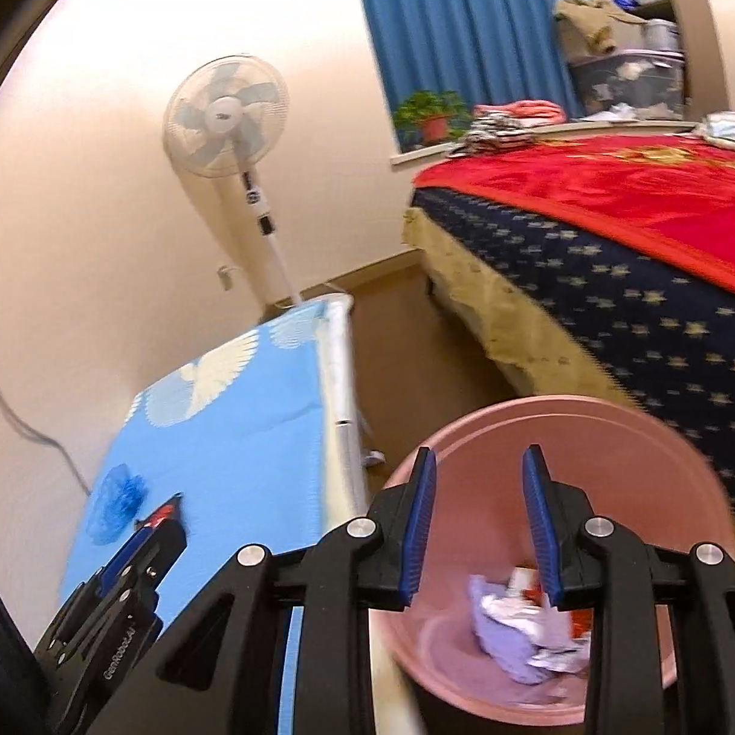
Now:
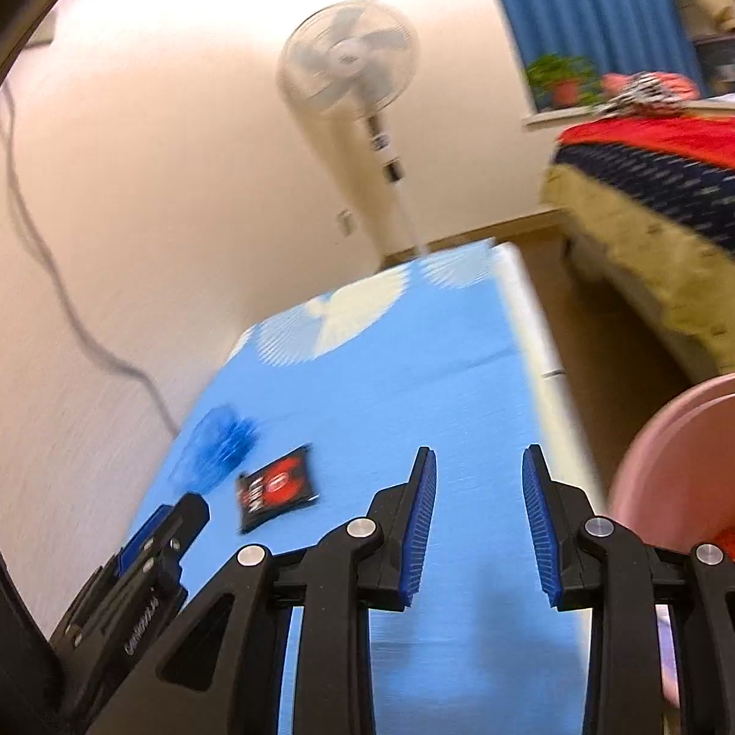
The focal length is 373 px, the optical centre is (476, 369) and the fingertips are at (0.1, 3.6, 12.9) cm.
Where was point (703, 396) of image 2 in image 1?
[472, 425]
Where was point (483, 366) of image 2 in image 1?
[298, 418]
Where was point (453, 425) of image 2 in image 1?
[272, 470]
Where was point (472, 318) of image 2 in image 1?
[295, 377]
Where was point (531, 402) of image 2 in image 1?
[323, 449]
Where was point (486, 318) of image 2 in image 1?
[304, 377]
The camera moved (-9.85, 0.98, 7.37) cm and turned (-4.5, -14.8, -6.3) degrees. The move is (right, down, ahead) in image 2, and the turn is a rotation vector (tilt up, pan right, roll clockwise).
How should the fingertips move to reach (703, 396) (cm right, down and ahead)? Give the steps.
Same point in image 1: (472, 425)
Lens distortion: too large to triangulate
Depth: about 23.0 cm
Right of the camera: about 16.2 cm
Down from the camera: about 1.9 cm
Offset = (right, down, depth) - fingertips = (16.2, 1.9, 23.0) - (0.1, 3.6, 12.9) = (16.1, -1.7, 10.1) cm
Between the fingers? no
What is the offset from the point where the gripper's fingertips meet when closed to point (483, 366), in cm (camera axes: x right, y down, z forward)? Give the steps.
Same point in image 1: (298, 418)
Lens distortion: too large to triangulate
Depth: about 30.9 cm
Right of the camera = (x - centre x) * depth / focal length = (483 - 476) * 30.9 / 373 = 0.6 cm
Down from the camera = (y - centre y) * depth / focal length = (366 - 369) * 30.9 / 373 = -0.2 cm
Offset = (right, down, depth) - fingertips = (0.6, -0.2, 30.9) - (0.1, 3.6, 12.9) = (0.5, -3.8, 18.0) cm
Between the fingers? no
